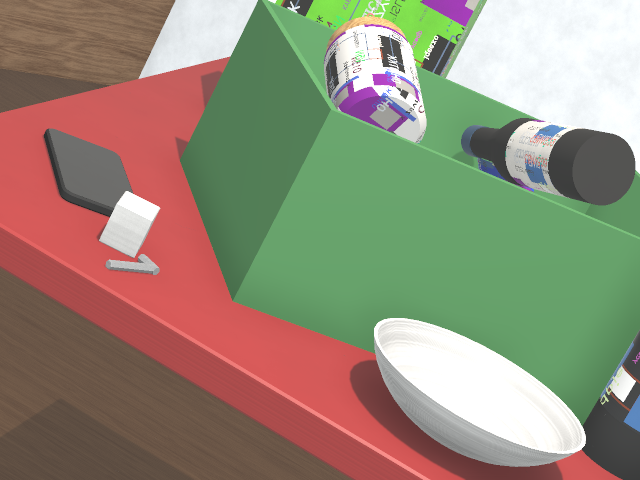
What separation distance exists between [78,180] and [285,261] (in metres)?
0.190

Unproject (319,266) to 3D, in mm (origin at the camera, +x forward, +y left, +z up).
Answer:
(1368, 0, -21)

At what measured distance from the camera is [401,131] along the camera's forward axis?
56.29 inches

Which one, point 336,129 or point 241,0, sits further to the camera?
point 241,0

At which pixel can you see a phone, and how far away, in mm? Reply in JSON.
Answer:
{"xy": [86, 172], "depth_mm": 1449}

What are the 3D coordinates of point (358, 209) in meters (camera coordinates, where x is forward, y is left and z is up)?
(1.355, -0.030, 0.023)

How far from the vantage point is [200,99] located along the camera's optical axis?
1864 mm

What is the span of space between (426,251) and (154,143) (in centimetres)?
36.6

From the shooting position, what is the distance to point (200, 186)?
5.068 feet

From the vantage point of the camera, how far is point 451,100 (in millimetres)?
1657

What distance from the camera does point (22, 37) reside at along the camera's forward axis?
4.674 meters

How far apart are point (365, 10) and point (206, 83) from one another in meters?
0.255

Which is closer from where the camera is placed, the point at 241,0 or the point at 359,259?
the point at 359,259

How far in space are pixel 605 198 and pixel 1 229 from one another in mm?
498

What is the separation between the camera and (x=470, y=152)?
5.399ft

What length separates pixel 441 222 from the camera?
1.374 m

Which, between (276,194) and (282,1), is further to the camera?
(282,1)

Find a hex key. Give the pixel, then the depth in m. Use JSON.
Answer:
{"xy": [134, 266], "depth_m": 1.318}

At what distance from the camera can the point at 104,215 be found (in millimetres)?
1402
